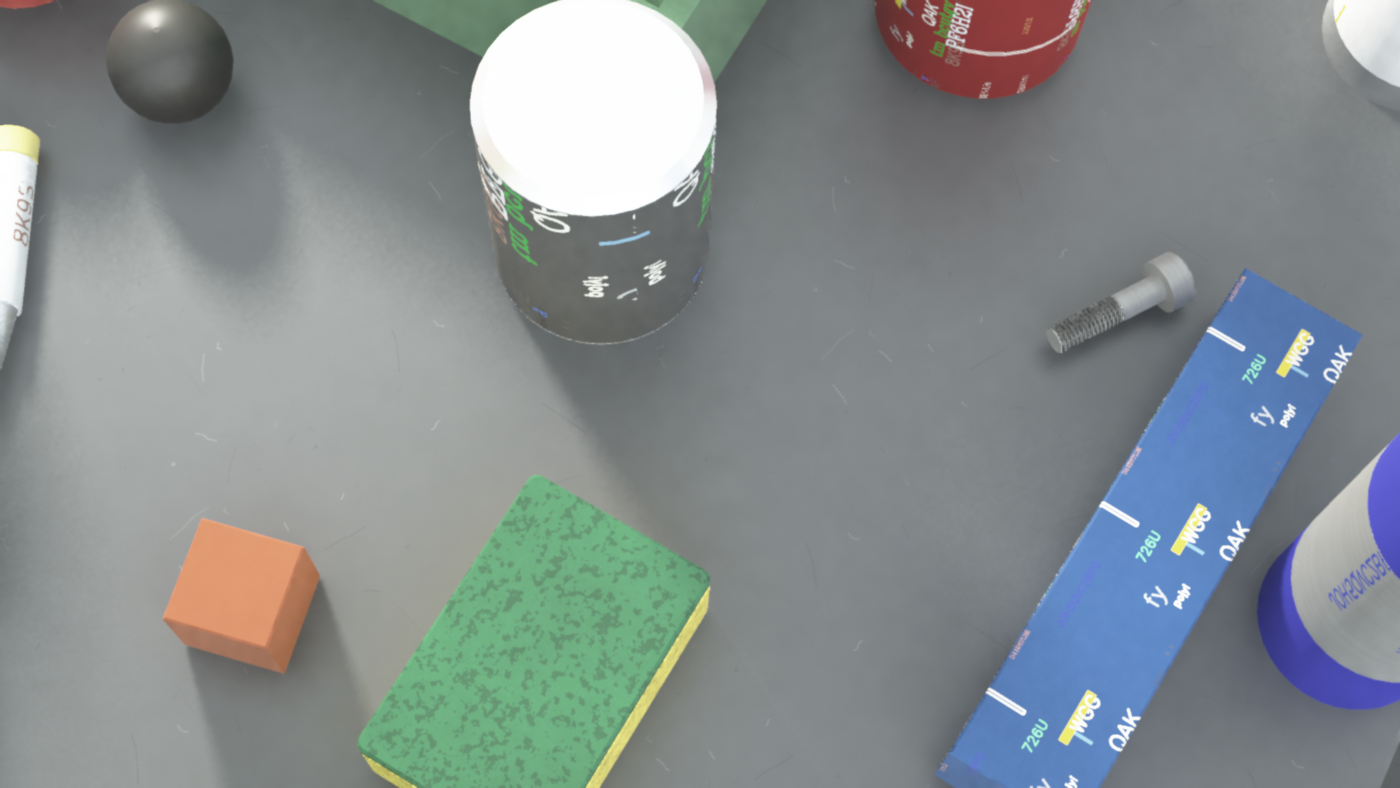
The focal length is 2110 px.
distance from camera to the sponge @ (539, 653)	644 mm
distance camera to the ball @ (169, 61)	710 mm
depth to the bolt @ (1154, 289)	715 mm
